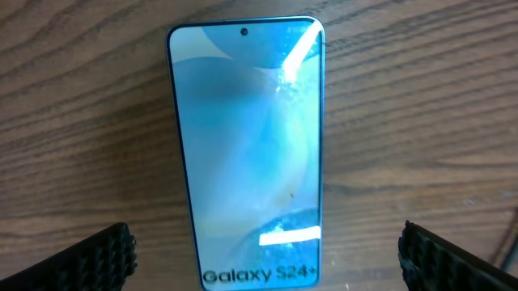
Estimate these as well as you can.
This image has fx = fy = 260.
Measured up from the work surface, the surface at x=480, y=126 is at 0.000 meters.
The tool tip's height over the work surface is 0.060 meters.
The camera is 0.142 meters above the work surface.
